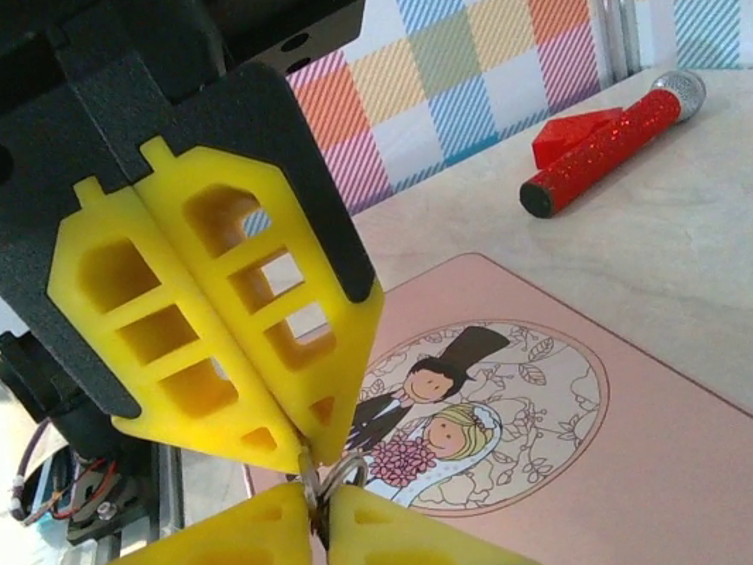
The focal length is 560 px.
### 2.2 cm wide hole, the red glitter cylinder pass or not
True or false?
false

